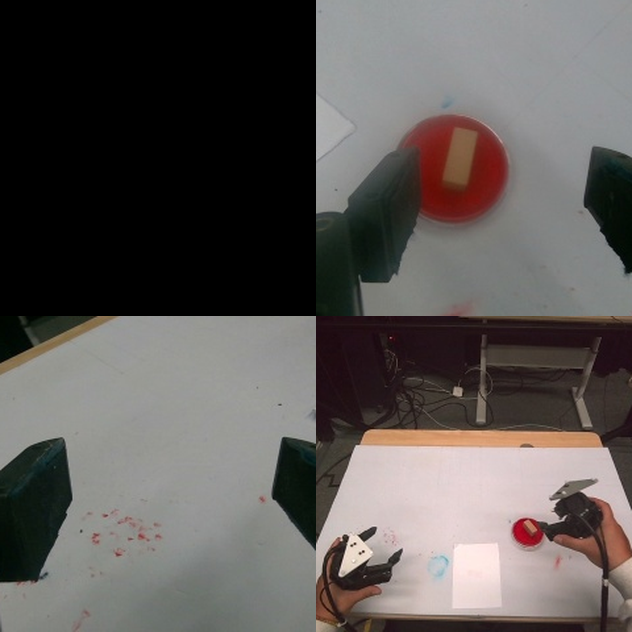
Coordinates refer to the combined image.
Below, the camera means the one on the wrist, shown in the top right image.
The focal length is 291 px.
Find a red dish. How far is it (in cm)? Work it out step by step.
Pixel: (492, 159)
Opposite edges: (442, 115), (475, 219)
Apparent size = sqrt((475 - 442)**2 + (219 - 115)**2) = 109 px
Physical size ~ 7.7 cm
Distance = focal length * physical size / apparent size = 291 * 7.7 / 109 = 20.6 cm
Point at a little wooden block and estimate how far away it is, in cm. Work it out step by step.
Pixel: (460, 156)
Opposite edges: (453, 188), (466, 128)
Apparent size = sqrt((466 - 453)**2 + (188 - 128)**2) = 61 px
Physical size ~ 3.8 cm
Distance = focal length * physical size / apparent size = 291 * 3.8 / 61 = 18.1 cm
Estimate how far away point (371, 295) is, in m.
0.177
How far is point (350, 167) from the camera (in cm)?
20.0
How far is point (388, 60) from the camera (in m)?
0.231
